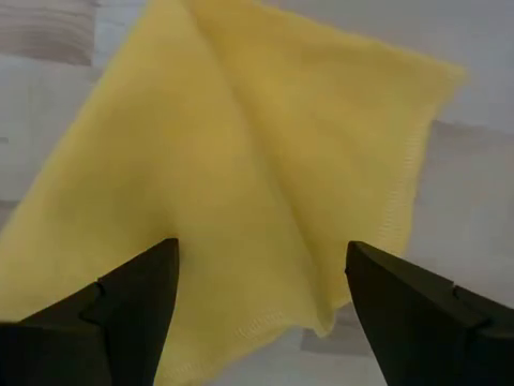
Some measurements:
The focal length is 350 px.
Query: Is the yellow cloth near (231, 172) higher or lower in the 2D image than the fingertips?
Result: Higher.
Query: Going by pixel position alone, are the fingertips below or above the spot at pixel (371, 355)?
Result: Above.
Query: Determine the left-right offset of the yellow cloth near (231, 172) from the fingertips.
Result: Left: 0.010 m.
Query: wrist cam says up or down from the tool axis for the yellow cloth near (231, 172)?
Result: Up.
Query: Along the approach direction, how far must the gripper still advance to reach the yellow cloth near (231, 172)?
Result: Around 0.010 m.
